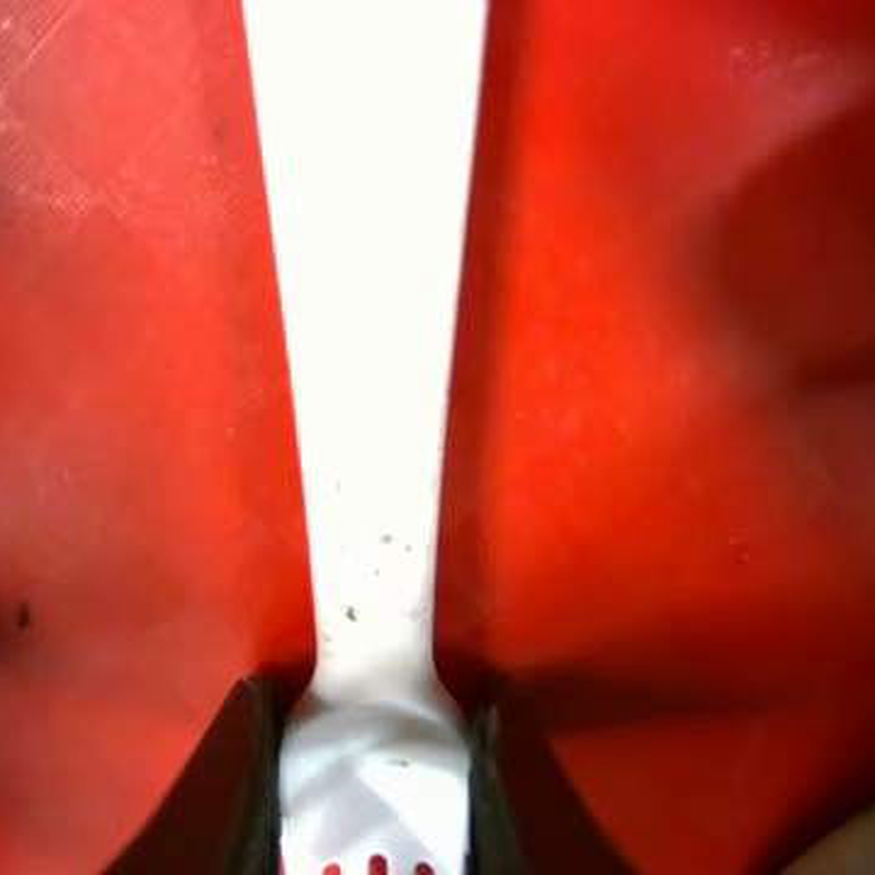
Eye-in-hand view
The alignment correction needed for the white fork in the gripper's frame is 0.00 m to the left and 0.07 m up.
The distance between the lens and the white fork is 0.07 m.
